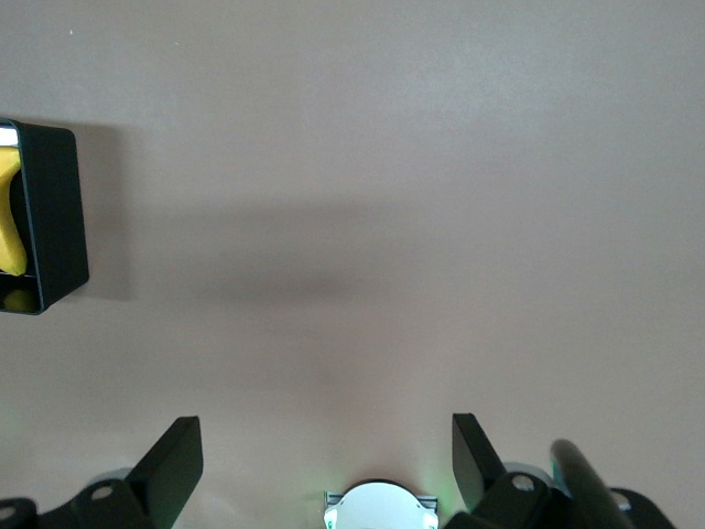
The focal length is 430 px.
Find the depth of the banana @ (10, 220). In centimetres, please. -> 57.3 centimetres
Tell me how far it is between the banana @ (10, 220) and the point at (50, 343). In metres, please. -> 0.209 metres
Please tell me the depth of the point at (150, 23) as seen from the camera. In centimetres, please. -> 52.3 centimetres
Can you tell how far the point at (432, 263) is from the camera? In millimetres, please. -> 582 millimetres
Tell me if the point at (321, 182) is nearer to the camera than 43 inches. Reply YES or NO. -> YES
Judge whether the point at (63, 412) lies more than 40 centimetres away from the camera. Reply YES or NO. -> YES
